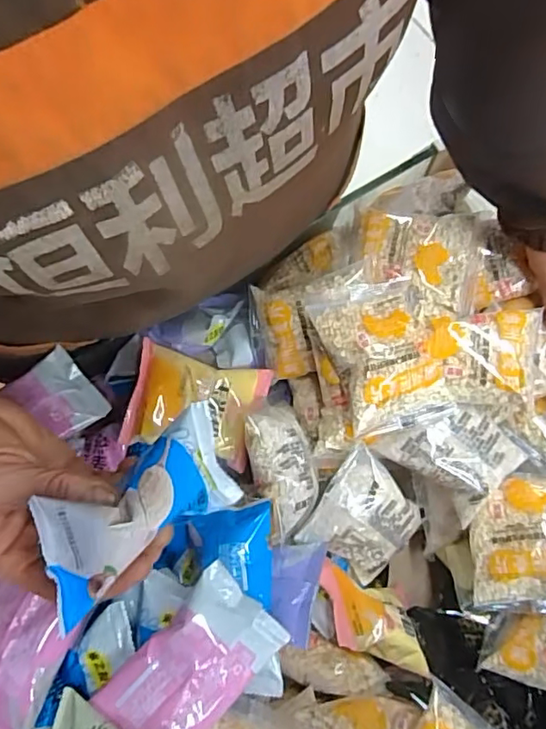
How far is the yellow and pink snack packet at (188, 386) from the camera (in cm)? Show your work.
Endpoints: (140, 359), (268, 392)
Actual size ≈ 9.9 cm
Apparent size = √((268 - 140)² + (392 - 359)²) = 132 px
Focal length ≈ 570 px
Distance from the camera = focal length · actual size / apparent size = 570 · 9.9 / 132 = 42.8 cm
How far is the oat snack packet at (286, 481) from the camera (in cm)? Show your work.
Endpoints: (263, 404), (293, 534)
Actual size ≈ 9.6 cm
Apparent size = √((293 - 263)² + (534 - 404)²) = 133 px
Distance from the camera = focal length · actual size / apparent size = 570 · 9.6 / 133 = 41.1 cm
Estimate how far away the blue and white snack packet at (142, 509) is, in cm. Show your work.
Endpoints: (207, 402), (62, 635)
Actual size ≈ 13.6 cm
Apparent size = √((207 - 62)² + (635 - 402)²) = 274 px
Distance from the camera = focal length · actual size / apparent size = 570 · 13.6 / 274 = 28.3 cm
